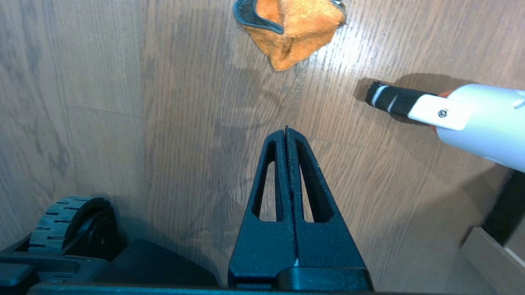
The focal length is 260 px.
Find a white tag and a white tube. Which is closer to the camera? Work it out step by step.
White tag: at (436, 111), depth ≈ 29.5 cm
White tube: at (491, 137), depth ≈ 26.0 cm
Comparison: 26.0 < 29.5
Answer: white tube
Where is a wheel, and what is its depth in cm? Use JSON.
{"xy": [62, 219], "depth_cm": 39.6}
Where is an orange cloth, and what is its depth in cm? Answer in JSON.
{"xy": [310, 19], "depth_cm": 31.3}
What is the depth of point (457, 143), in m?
0.298
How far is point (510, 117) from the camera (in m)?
0.246
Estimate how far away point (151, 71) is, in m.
0.411
